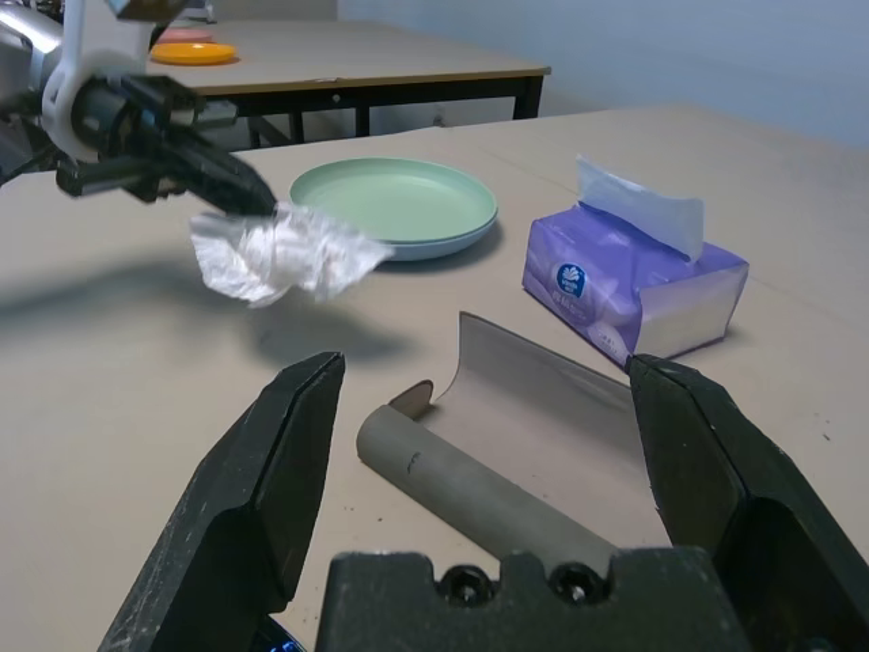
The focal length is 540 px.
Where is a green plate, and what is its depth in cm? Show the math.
Position in the image: (399, 200)
Opposite edges: (295, 203), (496, 203)
Apparent size = 496 − 295 = 201 px
True size ≈ 18.4 cm
Distance = focal length × true size ÷ apparent size = 540 × 18.4 ÷ 201 = 49.4 cm
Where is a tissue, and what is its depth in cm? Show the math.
Position in the image: (251, 258)
Opposite edges: (198, 263), (383, 243)
Apparent size = √((383 − 198)² + (263 − 243)²) = 186 px
True size ≈ 10.3 cm
Distance = focal length × true size ÷ apparent size = 540 × 10.3 ÷ 186 = 29.9 cm
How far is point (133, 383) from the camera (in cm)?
30.1
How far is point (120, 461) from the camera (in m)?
0.255
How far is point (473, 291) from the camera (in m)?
0.414
